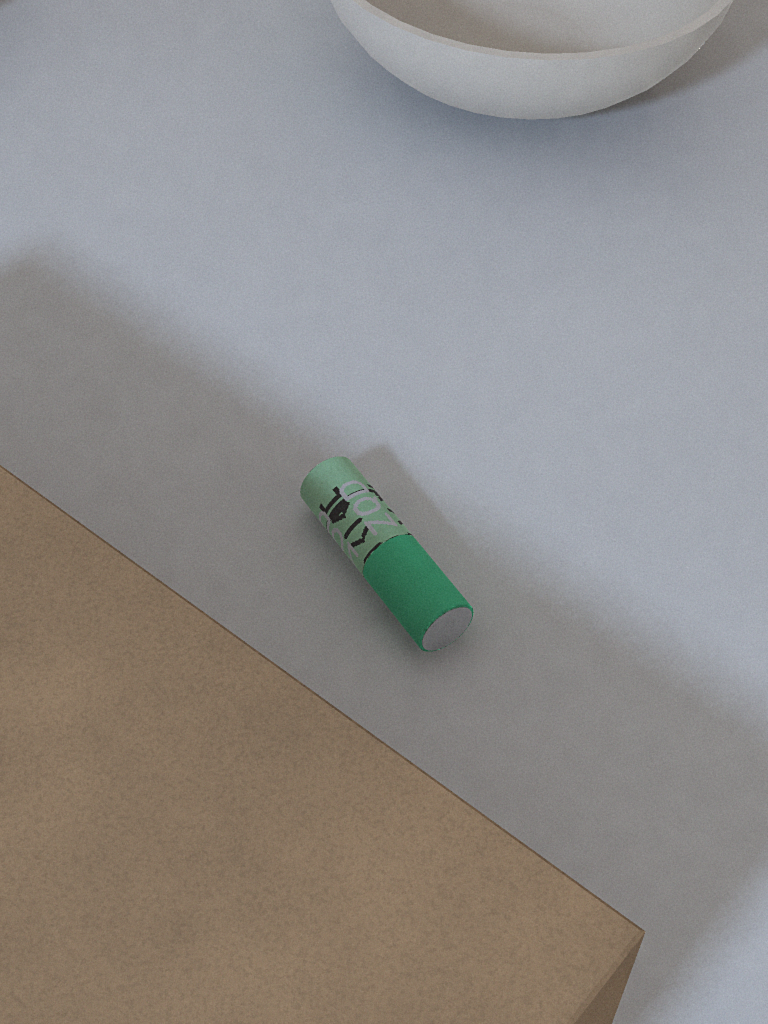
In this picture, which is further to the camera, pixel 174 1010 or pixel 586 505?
pixel 586 505

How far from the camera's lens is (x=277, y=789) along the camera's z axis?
0.26m

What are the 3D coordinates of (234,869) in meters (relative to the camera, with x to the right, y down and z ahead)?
(-0.023, 0.055, 0.248)

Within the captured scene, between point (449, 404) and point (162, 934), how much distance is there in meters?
0.19

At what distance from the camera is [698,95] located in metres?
0.49

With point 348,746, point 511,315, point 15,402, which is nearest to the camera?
point 348,746

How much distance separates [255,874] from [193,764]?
0.02m

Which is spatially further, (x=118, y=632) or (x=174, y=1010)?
(x=118, y=632)

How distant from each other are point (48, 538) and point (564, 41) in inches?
11.08

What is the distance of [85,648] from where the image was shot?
273 millimetres

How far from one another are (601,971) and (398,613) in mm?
121

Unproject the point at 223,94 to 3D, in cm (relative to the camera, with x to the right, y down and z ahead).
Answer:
(-4.8, -12.4, 47.9)

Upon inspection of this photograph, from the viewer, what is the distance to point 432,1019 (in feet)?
0.77

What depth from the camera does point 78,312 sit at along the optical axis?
16.38 inches

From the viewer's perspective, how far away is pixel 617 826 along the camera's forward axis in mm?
325

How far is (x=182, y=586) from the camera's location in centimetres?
36.0

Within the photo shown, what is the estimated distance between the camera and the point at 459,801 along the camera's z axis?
0.844 ft
